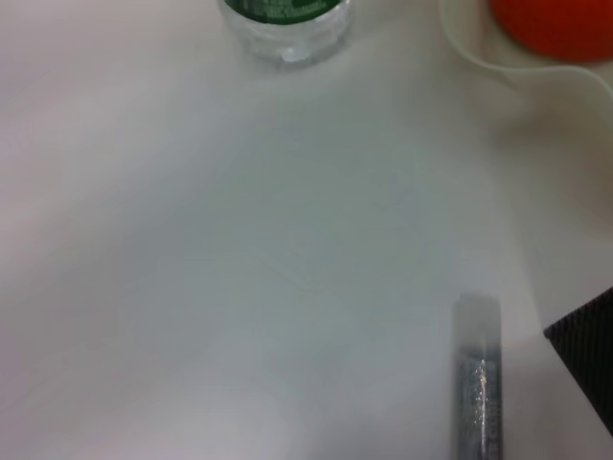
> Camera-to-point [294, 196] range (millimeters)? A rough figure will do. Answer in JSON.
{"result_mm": 232}
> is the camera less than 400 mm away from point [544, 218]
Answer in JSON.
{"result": true}
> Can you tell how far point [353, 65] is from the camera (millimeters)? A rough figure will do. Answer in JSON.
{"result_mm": 255}
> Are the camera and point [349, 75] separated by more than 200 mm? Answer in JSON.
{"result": true}
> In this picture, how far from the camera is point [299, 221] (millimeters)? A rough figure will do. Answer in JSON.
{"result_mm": 228}
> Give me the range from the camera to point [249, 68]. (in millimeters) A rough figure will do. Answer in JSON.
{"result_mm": 257}
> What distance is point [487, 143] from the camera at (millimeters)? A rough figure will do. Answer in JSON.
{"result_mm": 238}
